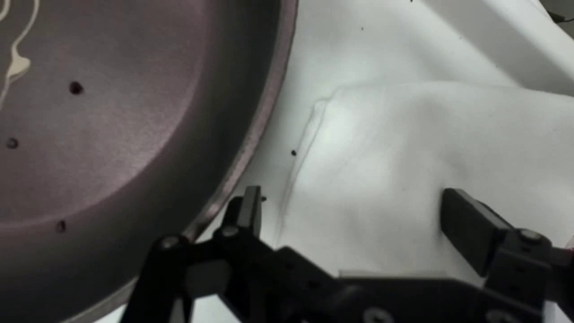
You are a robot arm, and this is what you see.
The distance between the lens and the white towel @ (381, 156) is 178 mm.
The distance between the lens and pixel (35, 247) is 169 mm.
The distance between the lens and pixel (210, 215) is 128 mm.
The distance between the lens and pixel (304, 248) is 188 mm.
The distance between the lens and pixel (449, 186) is 170 mm.
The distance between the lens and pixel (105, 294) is 134 mm.
